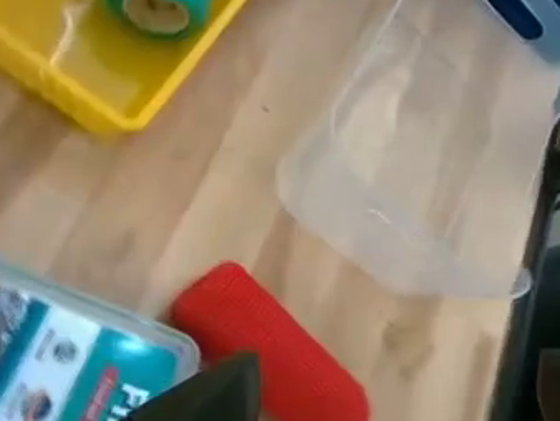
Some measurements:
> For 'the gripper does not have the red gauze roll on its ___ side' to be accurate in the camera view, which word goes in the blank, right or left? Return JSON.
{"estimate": "right"}
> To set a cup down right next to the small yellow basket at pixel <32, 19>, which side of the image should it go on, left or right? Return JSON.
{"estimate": "left"}
